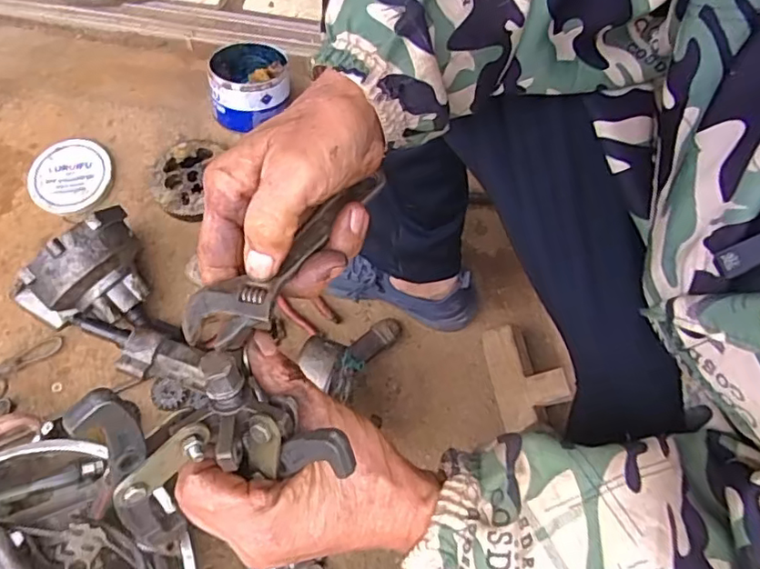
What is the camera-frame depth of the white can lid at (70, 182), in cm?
90.1
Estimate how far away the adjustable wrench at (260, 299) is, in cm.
30.6
